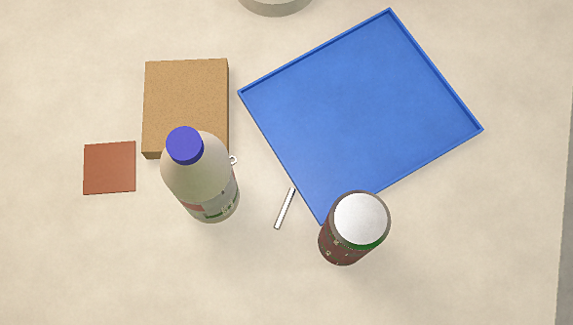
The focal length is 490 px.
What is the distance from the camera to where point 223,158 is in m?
0.443

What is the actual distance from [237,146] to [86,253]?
0.213 m

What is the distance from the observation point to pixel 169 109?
57.1 cm

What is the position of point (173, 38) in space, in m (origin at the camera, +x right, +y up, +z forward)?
(-0.145, 0.159, 0.631)

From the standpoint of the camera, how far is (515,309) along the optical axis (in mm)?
535

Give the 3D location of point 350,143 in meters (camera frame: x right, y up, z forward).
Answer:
(0.074, 0.021, 0.587)

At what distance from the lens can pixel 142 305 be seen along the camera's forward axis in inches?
20.77

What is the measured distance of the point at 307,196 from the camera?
0.566 metres

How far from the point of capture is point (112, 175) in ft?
1.867

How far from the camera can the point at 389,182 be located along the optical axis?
22.26 inches

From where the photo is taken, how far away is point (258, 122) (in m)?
0.586

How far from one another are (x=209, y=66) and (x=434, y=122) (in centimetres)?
27.4

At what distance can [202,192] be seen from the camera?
0.437 metres

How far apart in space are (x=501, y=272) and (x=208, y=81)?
1.282 feet

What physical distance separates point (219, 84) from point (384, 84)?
7.81 inches

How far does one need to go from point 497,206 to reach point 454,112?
0.118 m

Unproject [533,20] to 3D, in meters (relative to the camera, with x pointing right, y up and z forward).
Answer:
(0.303, 0.175, 0.644)
